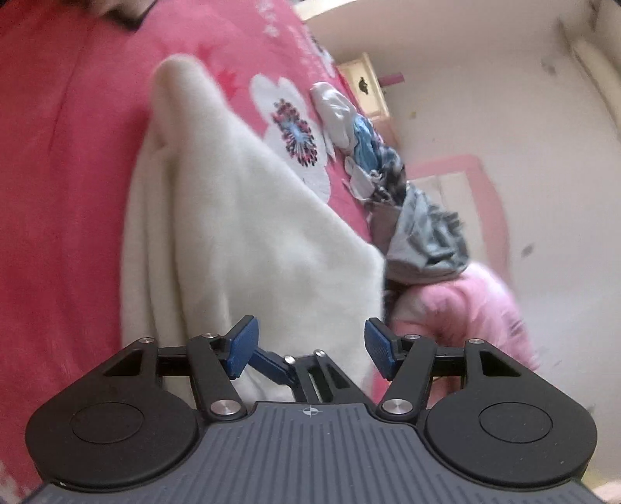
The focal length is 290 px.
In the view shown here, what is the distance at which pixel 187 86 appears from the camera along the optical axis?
0.157 meters

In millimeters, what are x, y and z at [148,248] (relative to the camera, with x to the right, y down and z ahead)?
(-98, -4, 153)

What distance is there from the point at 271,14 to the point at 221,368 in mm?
641

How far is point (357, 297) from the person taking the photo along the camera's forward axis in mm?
405

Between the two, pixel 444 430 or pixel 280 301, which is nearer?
pixel 444 430

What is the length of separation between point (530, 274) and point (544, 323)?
0.309 m

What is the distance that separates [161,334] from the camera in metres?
0.150

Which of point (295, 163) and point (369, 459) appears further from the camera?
point (295, 163)

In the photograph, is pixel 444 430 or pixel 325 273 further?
pixel 325 273

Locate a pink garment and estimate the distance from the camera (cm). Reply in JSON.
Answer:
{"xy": [474, 310], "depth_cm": 60.2}

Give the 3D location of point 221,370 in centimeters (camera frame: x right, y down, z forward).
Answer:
(-2.7, 3.5, 8.0)

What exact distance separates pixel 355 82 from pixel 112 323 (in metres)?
1.777

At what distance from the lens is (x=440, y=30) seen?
1.334m

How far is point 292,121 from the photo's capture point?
42.9 cm

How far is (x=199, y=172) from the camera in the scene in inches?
6.31

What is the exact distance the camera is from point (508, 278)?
1.372m

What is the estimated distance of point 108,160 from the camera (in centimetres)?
14.6

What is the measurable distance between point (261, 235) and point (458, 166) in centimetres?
168.1
